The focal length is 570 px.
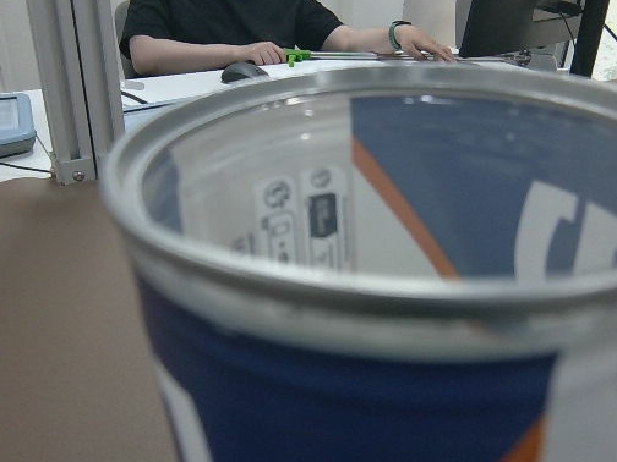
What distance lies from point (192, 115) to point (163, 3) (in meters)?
1.346

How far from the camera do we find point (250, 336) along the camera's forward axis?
90 mm

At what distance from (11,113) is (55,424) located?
77.0 cm

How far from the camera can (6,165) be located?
807 mm

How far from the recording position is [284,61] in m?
1.305

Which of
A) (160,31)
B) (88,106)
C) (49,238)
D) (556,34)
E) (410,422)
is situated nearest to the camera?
(410,422)

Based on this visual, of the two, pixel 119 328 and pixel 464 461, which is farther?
pixel 119 328

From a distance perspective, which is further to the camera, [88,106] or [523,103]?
[88,106]

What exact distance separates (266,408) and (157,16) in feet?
4.576

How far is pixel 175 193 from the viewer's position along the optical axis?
14.2cm

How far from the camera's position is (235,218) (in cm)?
15.9

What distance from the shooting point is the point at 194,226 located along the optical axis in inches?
5.84

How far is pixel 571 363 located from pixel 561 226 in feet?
0.240

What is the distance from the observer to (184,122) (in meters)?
0.145

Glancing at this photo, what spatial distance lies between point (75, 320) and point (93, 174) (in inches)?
8.12

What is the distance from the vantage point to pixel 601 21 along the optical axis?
3.285ft

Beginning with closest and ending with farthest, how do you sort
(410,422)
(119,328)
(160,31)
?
(410,422)
(119,328)
(160,31)

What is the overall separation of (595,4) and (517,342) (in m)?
1.105

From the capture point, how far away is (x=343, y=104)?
0.166m

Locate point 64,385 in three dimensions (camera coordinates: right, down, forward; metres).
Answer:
(-0.135, 0.086, 0.319)

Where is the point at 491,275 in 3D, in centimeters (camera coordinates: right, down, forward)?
(5.7, 1.4, 17.5)

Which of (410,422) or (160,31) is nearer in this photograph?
(410,422)

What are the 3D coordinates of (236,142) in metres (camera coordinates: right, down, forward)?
(-0.020, -0.024, 0.155)
